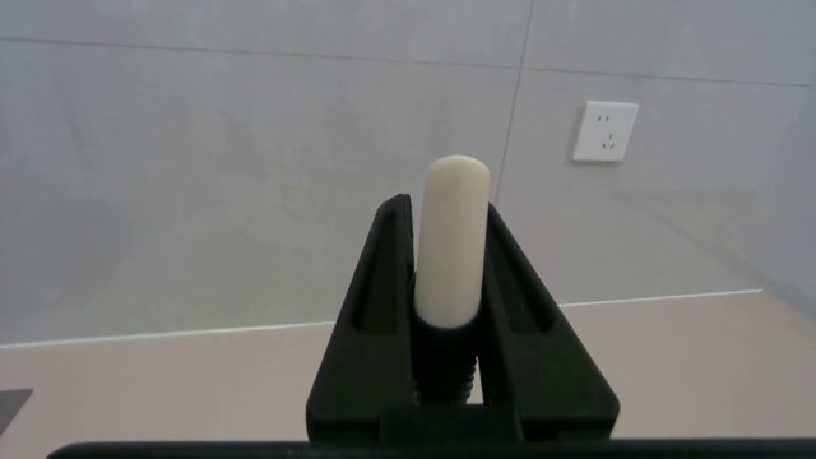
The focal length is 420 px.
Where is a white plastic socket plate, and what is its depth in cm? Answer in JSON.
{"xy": [607, 123], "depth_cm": 61.5}
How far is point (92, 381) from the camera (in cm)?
51.7
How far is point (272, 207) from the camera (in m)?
0.55
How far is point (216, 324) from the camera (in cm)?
60.2
